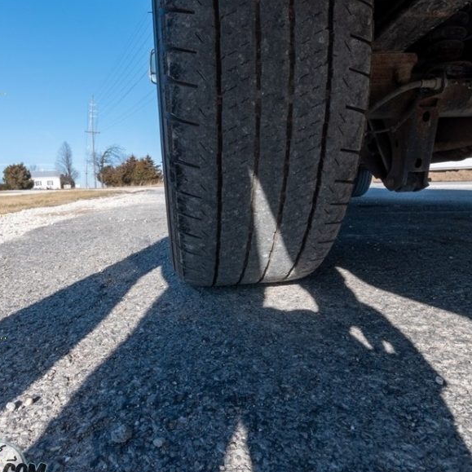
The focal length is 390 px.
1. Estimate the rusty metal bracket at 412,147's real width, not how big it looks in the image.
I'd put it at 0.073 m.
2. Given the rusty metal bracket at 412,147 and the black rubber tire at 259,113, return the one closer to the camera.
It looks like the black rubber tire is nearer.
3. Taking depth into account, what's the distance between the rusty metal bracket at 412,147 and the black rubber tire at 259,113?
That's roughly 0.373 m.
